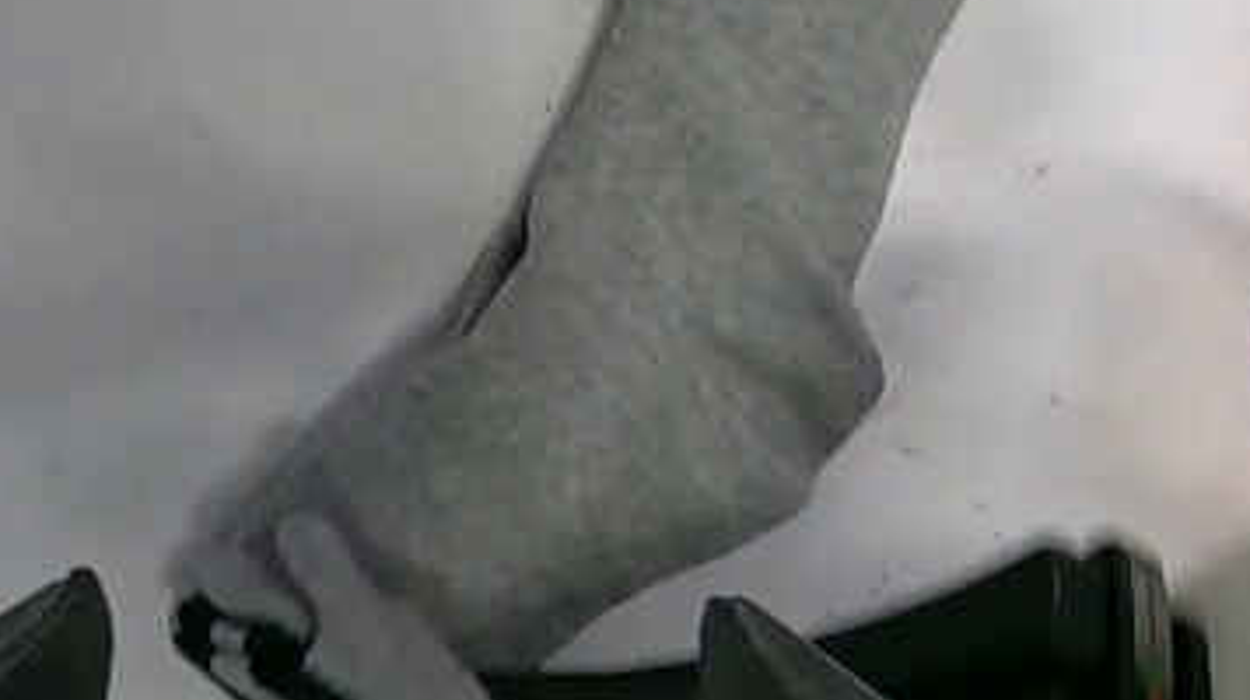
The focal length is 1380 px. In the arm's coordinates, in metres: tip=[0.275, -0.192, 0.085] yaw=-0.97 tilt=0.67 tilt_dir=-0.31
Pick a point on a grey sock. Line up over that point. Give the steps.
Grey sock: at (646, 376)
Spot straight below the gripper: (151, 363)
Gap right in the image ≈ 0.095 m
Gap up in the image ≈ -0.023 m
Image right, in the arm's axes = (cos(yaw), sin(yaw)) = (cos(-0.97), sin(-0.97)) = (0.565, -0.825)
Image up, in the arm's axes = (-sin(yaw), cos(yaw)) = (0.825, 0.565)
Move = gap right × image right + gap up × image up = 0.095 × (0.565, -0.825) + (-0.023) × (0.825, 0.565) = (0.035, -0.091) m
New position = tip + move = (0.275, -0.192) + (0.035, -0.091) = (0.310, -0.283) m
Length of the move = √(0.035² + (-0.091)²) = 0.097 m
Lined up before the move (within 0.02 m)? 0.097 ≥ 0.02, so no
